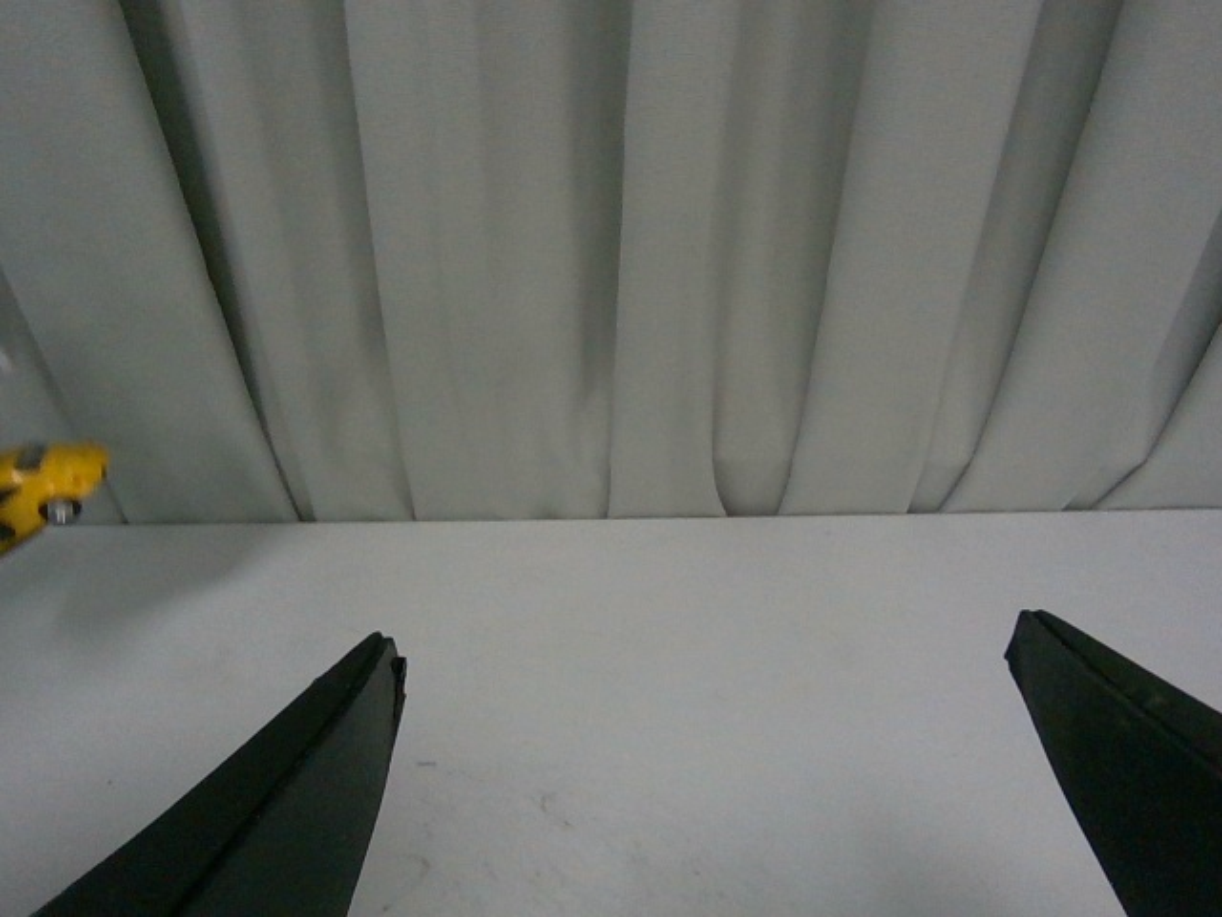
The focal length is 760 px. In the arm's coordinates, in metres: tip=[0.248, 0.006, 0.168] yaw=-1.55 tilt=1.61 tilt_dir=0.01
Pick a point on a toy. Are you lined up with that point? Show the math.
Toy: pixel (42, 490)
Where the gripper would land, going straight down: below the picture
Error right in the picture ~ -0.287 m
Error up in the picture ~ 0.243 m
Picture right, in the arm's axes = (cos(yaw), sin(yaw)) = (cos(-1.55), sin(-1.55)) = (0.021, -1.000)
Picture up, in the arm's axes = (-sin(yaw), cos(yaw)) = (1.000, 0.021)
Move = error right * picture right + error up * picture up = -0.287 * (0.021, -1.000) + 0.243 * (1.000, 0.021) = (0.237, 0.292) m
Target = tip + move = (0.248, 0.006) + (0.237, 0.292) = (0.485, 0.298) m
Length of the move = sqrt(0.237**2 + 0.292**2) = 0.376 m
Lined up (within 0.02 m)? 0.376 >= 0.02, so no
